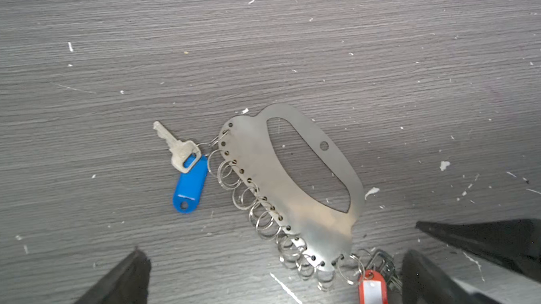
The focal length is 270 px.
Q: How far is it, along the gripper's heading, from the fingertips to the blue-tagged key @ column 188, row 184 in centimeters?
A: 12.1 cm
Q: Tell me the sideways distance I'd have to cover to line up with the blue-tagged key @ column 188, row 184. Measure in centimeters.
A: left 7.0 cm
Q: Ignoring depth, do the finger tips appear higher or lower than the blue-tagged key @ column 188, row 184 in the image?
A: lower
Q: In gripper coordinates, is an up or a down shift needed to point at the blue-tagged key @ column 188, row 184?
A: down
